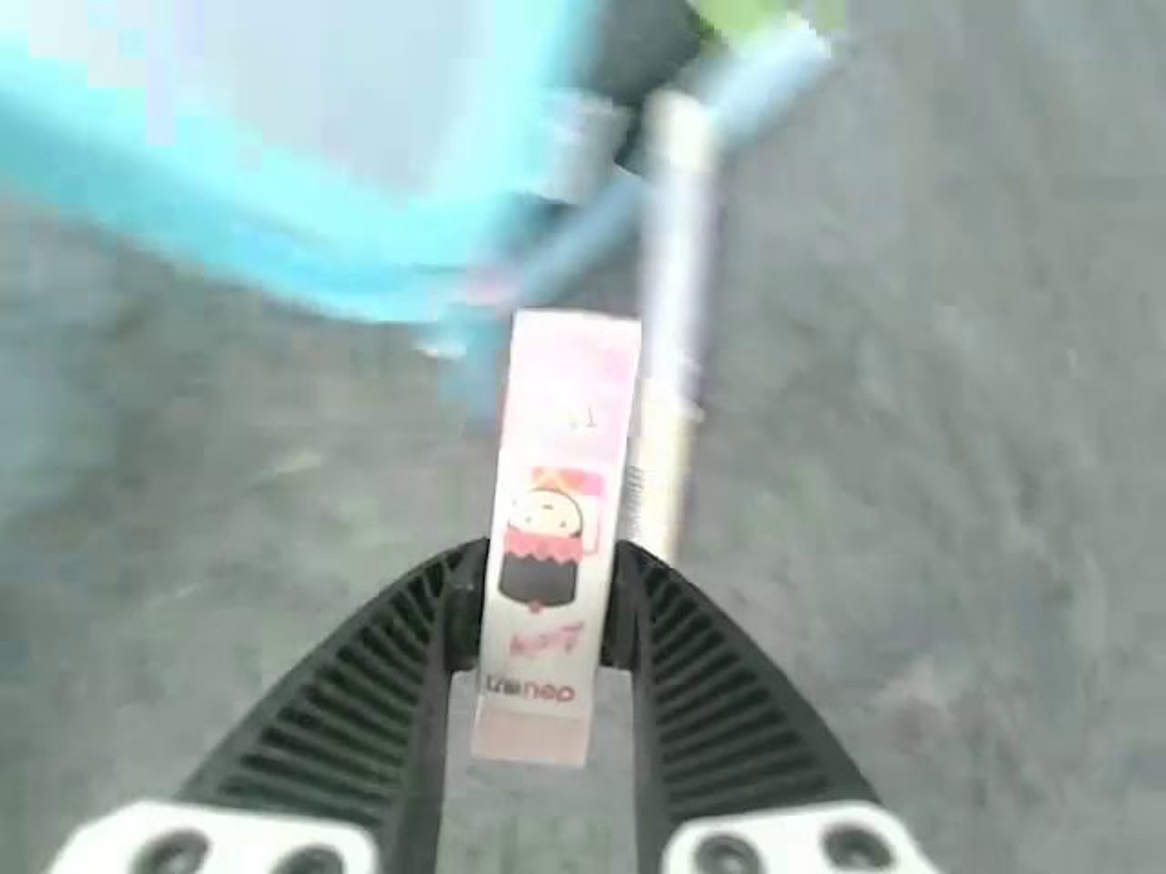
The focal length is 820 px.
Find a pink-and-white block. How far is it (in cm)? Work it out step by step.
Location: (551, 457)
Endpoints: (530, 761), (578, 312)
Size in the image = sqrt((578 - 530)^2 + (761 - 312)^2) = 452 px
True size ≈ 6.7 cm
Depth = focal length * true size / size in the image = 820 * 6.7 / 452 = 12.2 cm
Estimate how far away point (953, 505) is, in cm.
24.6
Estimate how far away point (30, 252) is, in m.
0.226
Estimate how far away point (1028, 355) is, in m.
0.243
